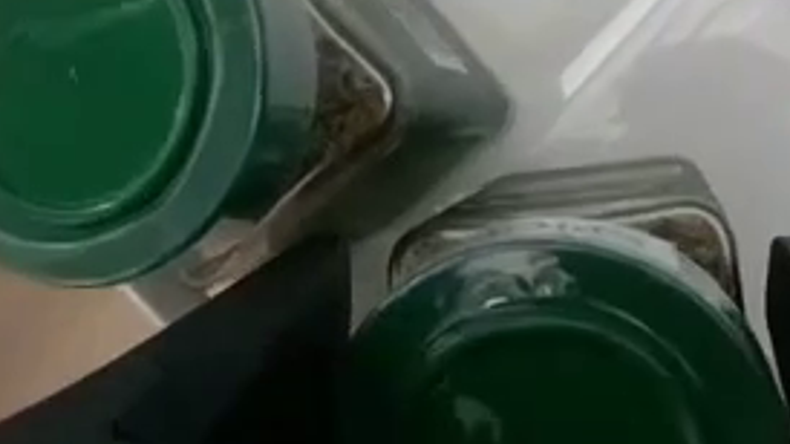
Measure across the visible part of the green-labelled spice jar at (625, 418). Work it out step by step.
Real span ≈ 4.0 cm
Opposite edges: (338, 418), (785, 418)
Span in the image = 785 - 338 = 447 px
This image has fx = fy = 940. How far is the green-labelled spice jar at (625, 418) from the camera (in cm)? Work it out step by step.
Depth = focal length * real span / span in the image = 940 * 4.0 / 447 = 8.4 cm
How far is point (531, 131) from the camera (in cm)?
19.2
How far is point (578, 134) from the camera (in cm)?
19.0
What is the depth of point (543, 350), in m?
0.08
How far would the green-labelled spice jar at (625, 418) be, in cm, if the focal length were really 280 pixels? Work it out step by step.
Depth = focal length * real span / span in the image = 280 * 4.0 / 447 = 2.5 cm
